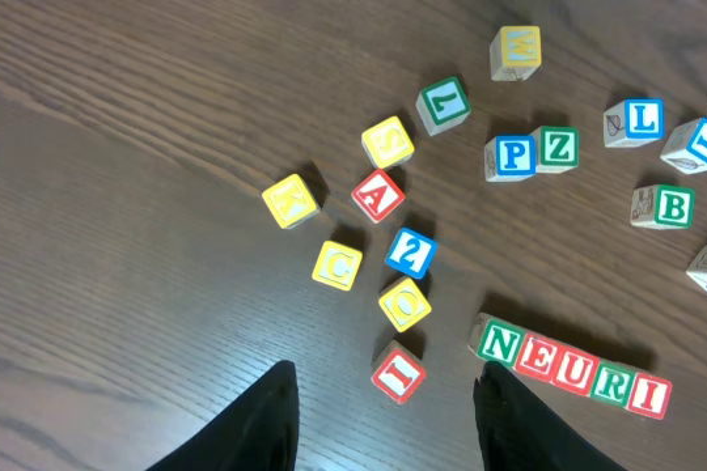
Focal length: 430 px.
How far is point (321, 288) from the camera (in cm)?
33.8
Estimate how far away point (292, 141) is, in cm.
33.9
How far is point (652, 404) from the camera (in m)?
0.317
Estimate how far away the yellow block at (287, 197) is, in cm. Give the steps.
Actual size ~ 3.2 cm
Edge pixels: (278, 182), (301, 220)
Size in the image = sqrt((301 - 278)**2 + (220 - 182)**2) = 44 px
Distance = focal length * actual size / size in the image = 430 * 3.2 / 44 = 31.3 cm
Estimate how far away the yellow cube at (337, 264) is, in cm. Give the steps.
Actual size ~ 3.0 cm
Edge pixels: (330, 286), (344, 246)
Size in the image = sqrt((344 - 330)**2 + (286 - 246)**2) = 42 px
Distance = focal length * actual size / size in the image = 430 * 3.0 / 42 = 30.7 cm
